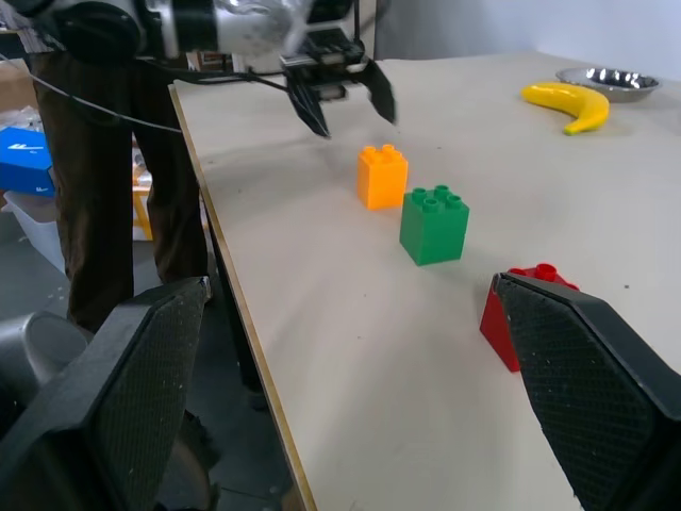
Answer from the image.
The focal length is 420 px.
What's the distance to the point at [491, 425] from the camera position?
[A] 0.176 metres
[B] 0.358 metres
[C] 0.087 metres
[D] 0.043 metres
[A]
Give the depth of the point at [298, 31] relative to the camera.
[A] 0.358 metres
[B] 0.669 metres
[A]
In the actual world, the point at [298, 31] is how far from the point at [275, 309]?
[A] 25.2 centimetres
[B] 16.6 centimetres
[A]
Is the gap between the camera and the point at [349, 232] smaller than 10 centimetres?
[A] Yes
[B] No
[B]
